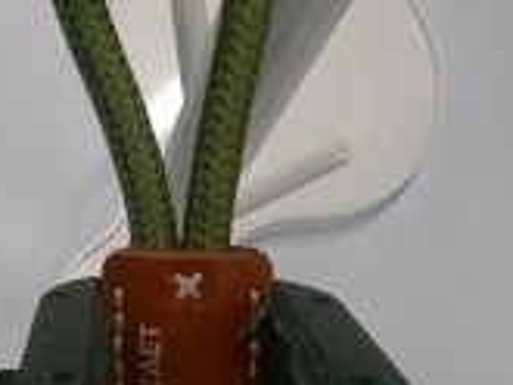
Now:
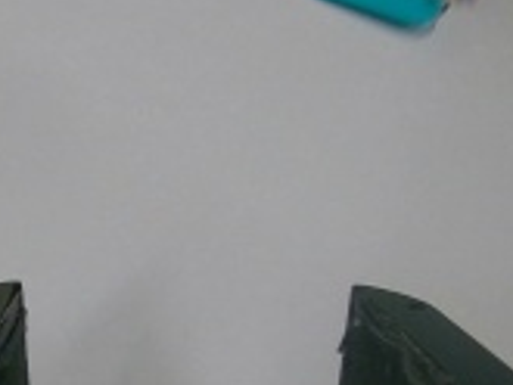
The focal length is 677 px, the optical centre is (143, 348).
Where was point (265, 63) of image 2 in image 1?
out of view
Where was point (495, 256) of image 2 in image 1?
out of view
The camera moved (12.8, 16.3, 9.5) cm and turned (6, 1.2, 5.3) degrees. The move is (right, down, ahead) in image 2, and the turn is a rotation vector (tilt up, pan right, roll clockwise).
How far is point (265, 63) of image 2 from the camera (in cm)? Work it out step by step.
Match in image 1: out of view, so can't triangulate
Depth by eye: about 20.1 cm
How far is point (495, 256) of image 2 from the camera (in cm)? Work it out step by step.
Match in image 1: out of view, so can't triangulate
Depth by eye: about 19.1 cm
